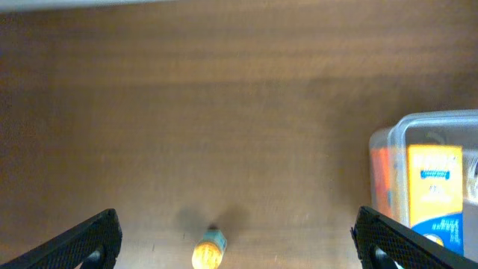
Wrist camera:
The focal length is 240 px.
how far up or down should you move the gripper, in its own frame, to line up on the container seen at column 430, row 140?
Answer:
down by 0.063 metres
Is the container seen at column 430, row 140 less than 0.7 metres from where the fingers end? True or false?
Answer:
true
